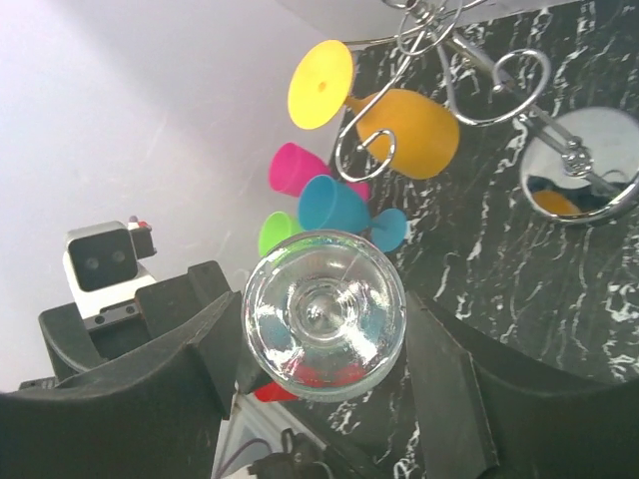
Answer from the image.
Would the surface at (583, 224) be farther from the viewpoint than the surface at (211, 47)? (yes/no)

No

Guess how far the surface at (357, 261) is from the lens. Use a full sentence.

The distance between the lens and the surface at (357, 261) is 0.150 m.

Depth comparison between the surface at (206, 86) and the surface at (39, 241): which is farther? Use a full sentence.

From the camera's viewpoint, the farther of the surface at (206, 86) and the surface at (39, 241) is the surface at (206, 86).

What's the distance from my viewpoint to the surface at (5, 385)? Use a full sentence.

The distance between the lens and the surface at (5, 385) is 0.689 m.

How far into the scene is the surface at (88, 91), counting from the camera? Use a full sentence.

The z-distance from the camera to the surface at (88, 91) is 0.677 m.

